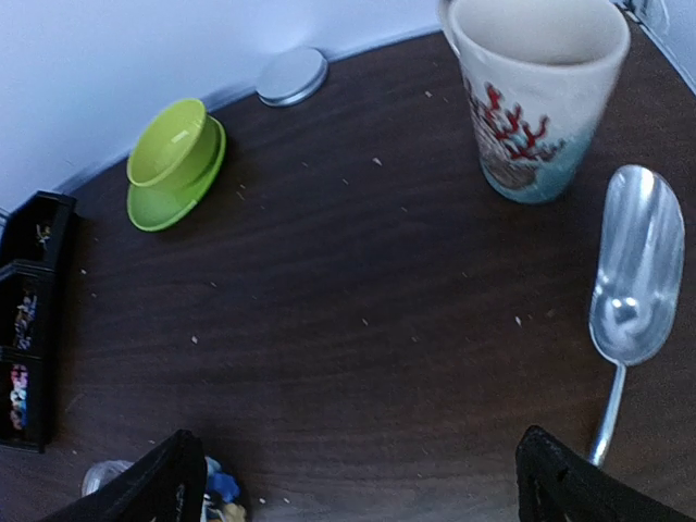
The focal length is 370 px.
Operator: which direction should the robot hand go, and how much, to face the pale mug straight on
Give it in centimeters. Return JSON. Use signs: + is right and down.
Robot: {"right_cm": 8.3, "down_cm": -9.7}
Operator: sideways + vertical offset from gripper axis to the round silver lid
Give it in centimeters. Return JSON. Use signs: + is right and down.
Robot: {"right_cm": -7.0, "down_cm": -12.3}
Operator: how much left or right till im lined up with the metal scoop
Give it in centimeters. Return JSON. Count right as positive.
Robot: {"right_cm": 15.9}
